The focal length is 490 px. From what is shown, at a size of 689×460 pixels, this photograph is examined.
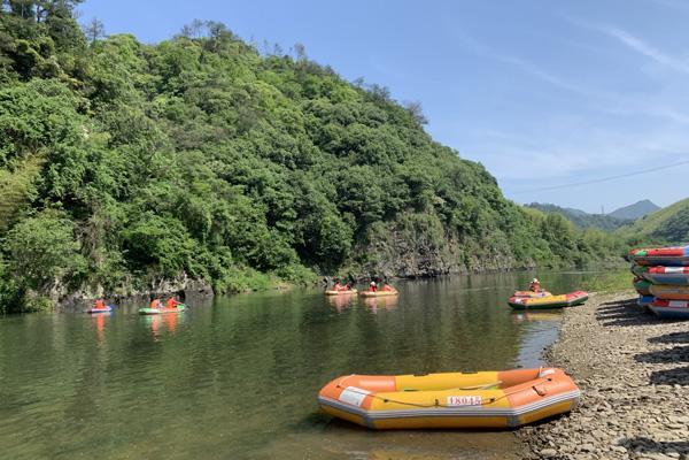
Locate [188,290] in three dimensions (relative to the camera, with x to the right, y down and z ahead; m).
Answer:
(-13.86, 5.37, 44.03)

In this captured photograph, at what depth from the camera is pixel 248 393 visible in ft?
38.0

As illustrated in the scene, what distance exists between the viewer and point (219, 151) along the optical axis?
66.7m

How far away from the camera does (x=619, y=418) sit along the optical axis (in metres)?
8.19

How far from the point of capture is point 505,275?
75.9 metres

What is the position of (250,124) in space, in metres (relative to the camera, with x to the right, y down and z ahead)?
(-14.90, -16.73, 78.69)

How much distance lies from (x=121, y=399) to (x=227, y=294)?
1400 inches

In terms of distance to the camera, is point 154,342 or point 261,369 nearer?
point 261,369

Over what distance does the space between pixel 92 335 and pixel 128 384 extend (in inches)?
383

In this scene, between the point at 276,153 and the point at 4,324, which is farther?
the point at 276,153

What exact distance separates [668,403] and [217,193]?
5171 cm

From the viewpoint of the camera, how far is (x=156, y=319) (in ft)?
87.7

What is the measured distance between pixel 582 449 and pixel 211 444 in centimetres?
599

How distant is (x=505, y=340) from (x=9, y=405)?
1431 centimetres

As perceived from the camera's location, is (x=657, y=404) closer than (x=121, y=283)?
Yes

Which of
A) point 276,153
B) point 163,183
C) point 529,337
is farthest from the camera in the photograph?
point 276,153

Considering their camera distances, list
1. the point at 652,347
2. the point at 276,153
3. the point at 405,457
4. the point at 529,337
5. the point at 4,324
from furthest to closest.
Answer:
the point at 276,153 > the point at 4,324 > the point at 529,337 > the point at 652,347 > the point at 405,457

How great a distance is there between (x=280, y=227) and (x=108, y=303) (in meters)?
29.5

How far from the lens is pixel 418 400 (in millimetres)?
8781

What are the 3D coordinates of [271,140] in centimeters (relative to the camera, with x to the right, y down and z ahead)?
(-1140, -1392, 7731)

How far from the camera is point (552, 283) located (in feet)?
161

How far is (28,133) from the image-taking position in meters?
34.6

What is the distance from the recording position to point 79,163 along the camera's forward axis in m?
37.5
